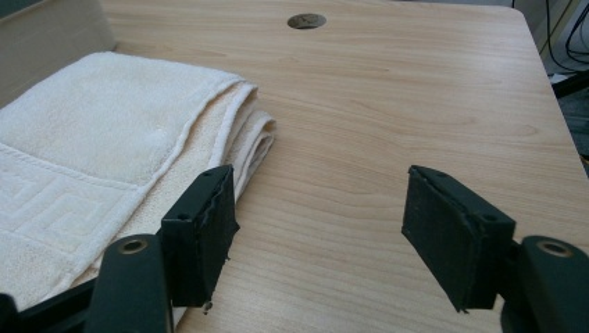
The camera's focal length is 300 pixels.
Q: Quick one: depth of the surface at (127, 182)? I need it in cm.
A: 15.7
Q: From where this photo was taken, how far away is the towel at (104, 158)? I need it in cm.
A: 16.7
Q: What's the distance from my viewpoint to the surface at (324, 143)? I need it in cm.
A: 22.7
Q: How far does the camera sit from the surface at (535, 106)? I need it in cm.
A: 23.9
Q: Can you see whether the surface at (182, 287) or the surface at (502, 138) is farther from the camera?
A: surface at (502, 138)
